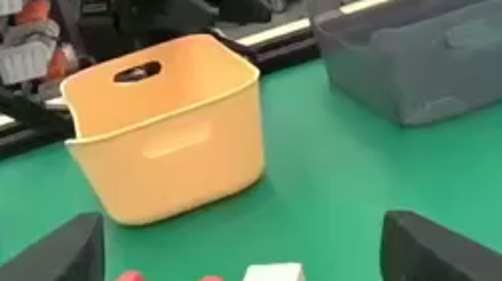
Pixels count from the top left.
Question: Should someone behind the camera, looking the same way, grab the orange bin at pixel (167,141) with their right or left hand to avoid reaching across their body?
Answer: left

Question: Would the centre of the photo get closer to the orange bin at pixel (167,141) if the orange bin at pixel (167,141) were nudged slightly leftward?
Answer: no

